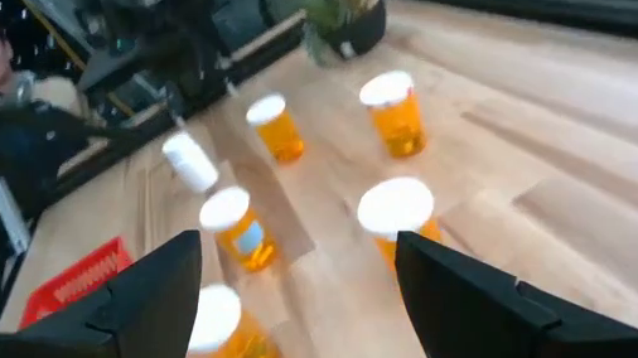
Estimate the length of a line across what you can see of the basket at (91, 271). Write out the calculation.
Real span: about 10.9 cm
Edge pixels: (23, 317), (124, 250)
Apparent span = sqrt((124 - 23)^2 + (317 - 250)^2) = 121 px
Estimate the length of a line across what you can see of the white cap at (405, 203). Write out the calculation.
Real span: about 4.5 cm
Edge pixels: (360, 223), (431, 193)
Apparent span = sqrt((431 - 360)^2 + (223 - 193)^2) = 77 px
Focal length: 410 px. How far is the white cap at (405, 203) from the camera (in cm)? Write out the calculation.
Depth = focal length * real span / apparent span = 410 * 4.5 / 77 = 24.0 cm
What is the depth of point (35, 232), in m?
0.691
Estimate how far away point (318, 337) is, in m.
0.285
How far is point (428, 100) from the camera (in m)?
0.423
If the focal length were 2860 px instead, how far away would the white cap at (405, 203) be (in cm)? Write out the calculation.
Depth = focal length * real span / apparent span = 2860 * 4.5 / 77 = 167.1 cm
